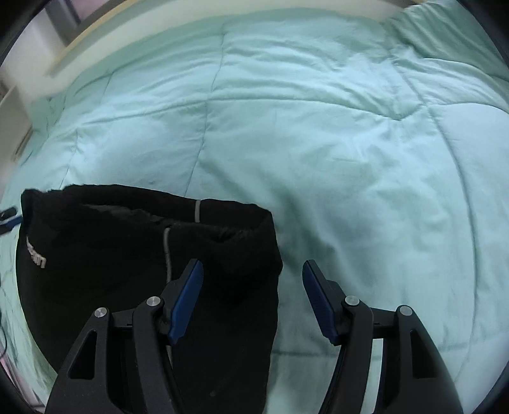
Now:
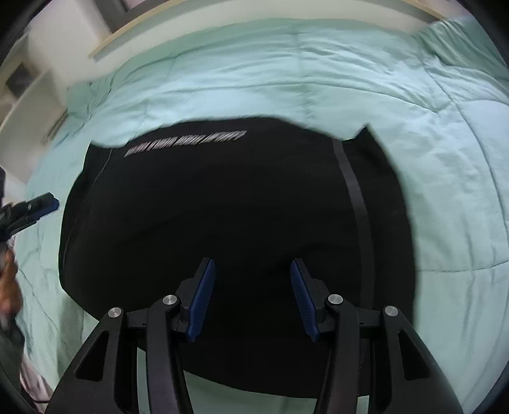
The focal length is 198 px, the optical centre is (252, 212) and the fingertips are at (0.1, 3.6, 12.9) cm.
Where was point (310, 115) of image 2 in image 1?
[203, 146]
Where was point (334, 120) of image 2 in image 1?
[226, 152]
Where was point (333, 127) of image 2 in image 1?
[224, 161]
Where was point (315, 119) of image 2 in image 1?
[206, 152]
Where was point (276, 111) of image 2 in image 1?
[168, 145]
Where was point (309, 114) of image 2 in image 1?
[203, 144]
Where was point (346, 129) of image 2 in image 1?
[239, 164]
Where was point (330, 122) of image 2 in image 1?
[220, 155]
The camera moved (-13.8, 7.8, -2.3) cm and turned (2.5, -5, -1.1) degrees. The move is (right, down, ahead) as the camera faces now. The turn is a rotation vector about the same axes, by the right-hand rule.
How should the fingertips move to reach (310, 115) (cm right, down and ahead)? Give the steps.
Same point in image 1: (203, 146)
Lens distortion: too large to triangulate
Depth by eye ≈ 28.1 cm
Right of the camera ≈ 9.3 cm
Down from the camera ≈ -15.6 cm
From the fingertips = (right, down, depth) - fingertips = (9.3, -15.6, 28.1) - (0.1, 3.6, 12.9) = (9.2, -19.2, 15.2) cm
Between the fingers? no
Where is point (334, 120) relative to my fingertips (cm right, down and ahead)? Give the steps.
Same point in image 1: (226, 152)
Lens distortion: too large to triangulate
Depth by eye ≈ 26.8 cm
Right of the camera ≈ 12.9 cm
Down from the camera ≈ -14.5 cm
From the fingertips = (right, down, depth) - fingertips = (12.9, -14.5, 26.8) - (0.1, 3.6, 12.9) = (12.8, -18.1, 13.9) cm
Between the fingers? no
